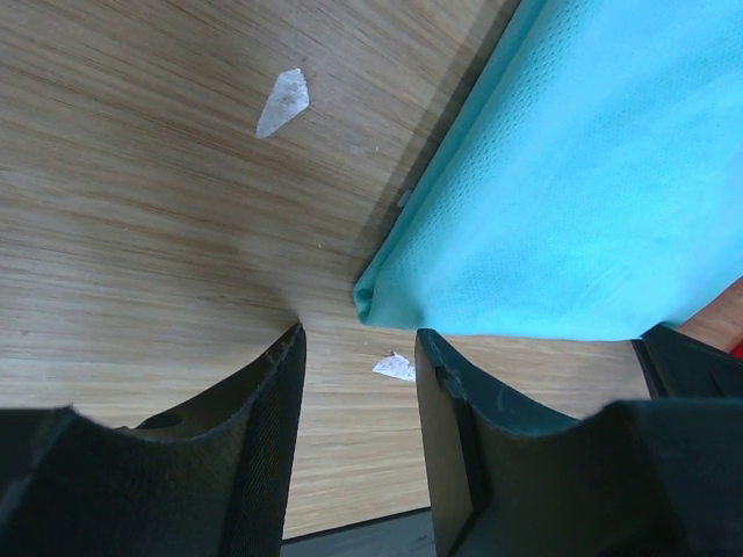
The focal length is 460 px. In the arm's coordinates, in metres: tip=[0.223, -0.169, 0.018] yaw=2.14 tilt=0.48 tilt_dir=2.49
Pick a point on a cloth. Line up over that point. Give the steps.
Cloth: at (574, 211)
Going straight down, the gripper lands at: (349, 316)
Gap right in the picture: about 0.080 m
Gap up in the picture: about 0.028 m
Picture right, in the arm's axes = (cos(yaw), sin(yaw)) = (cos(2.14), sin(2.14)) = (-0.539, 0.842)
Picture up, in the arm's axes = (-sin(yaw), cos(yaw)) = (-0.842, -0.539)
Move = gap right * picture right + gap up * picture up = 0.080 * (-0.539, 0.842) + 0.028 * (-0.842, -0.539) = (-0.067, 0.052) m
Goal = tip + move = (0.223, -0.169) + (-0.067, 0.052) = (0.156, -0.117) m
Distance to move = sqrt((-0.067)^2 + 0.052^2) = 0.085 m
Lined up already (within 0.02 m)? 0.085 >= 0.02, so no
